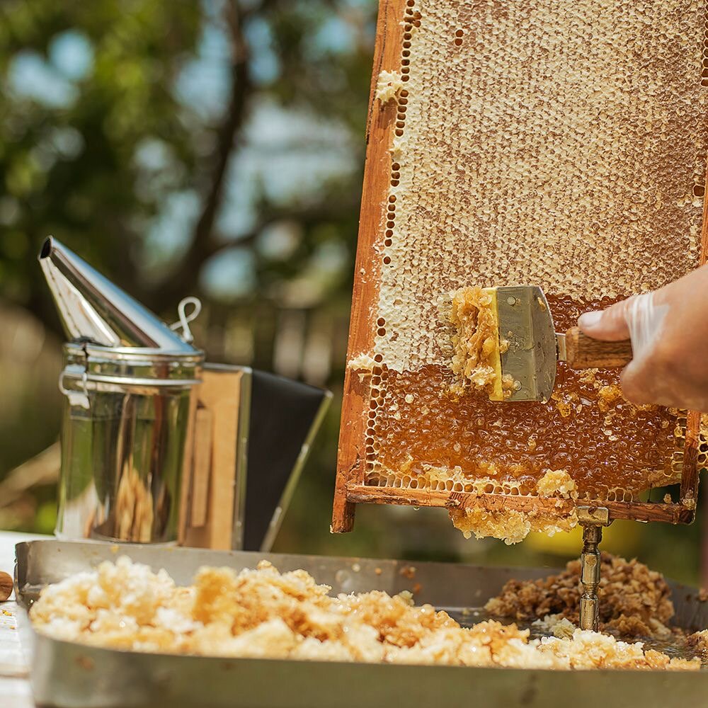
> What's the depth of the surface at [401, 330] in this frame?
0.82 m
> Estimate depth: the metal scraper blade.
0.78 m
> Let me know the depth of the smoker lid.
0.93 m
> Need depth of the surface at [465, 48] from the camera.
0.84 m
